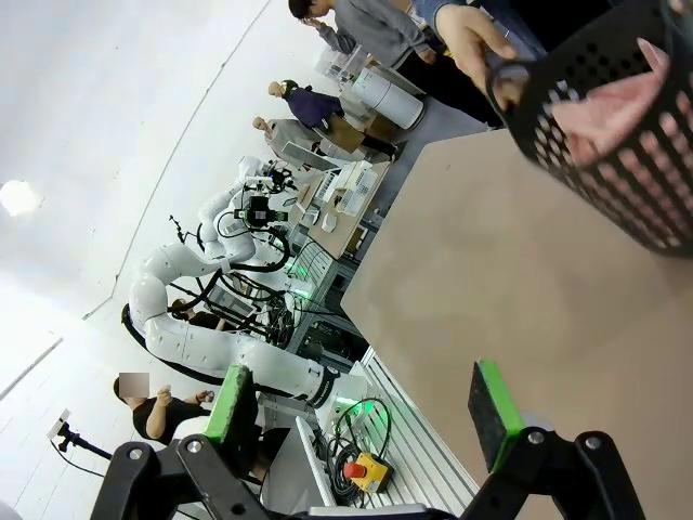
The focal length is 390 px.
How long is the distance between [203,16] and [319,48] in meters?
1.368

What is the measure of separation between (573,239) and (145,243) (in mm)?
4481

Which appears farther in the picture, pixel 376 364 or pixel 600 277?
pixel 376 364

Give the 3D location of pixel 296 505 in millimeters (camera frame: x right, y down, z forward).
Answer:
(-163, 751, 1078)

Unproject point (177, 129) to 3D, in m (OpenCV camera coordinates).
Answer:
(-1.849, -1.500, 3.792)

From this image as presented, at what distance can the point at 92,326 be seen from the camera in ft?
12.098

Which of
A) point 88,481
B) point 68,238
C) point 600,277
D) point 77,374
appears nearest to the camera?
point 600,277

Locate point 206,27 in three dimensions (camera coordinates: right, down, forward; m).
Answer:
(-1.519, -2.580, 3.465)

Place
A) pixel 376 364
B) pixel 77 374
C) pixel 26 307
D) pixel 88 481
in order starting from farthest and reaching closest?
1. pixel 26 307
2. pixel 77 374
3. pixel 88 481
4. pixel 376 364

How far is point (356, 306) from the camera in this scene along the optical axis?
1.124 metres

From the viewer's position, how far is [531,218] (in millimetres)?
616

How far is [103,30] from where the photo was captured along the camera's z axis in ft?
10.103

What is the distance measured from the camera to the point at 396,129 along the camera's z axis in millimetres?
4164

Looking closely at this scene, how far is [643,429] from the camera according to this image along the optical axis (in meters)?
0.293

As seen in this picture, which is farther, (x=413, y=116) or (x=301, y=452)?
(x=413, y=116)

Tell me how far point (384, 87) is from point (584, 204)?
354.6cm

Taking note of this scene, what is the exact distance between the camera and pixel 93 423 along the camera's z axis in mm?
2535

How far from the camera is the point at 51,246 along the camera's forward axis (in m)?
3.704

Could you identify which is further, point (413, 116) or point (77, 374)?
point (413, 116)

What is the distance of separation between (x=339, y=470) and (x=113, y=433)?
2543mm

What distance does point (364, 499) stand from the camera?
880 millimetres

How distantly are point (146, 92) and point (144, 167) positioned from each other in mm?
830

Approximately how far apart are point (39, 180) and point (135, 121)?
4.521 ft
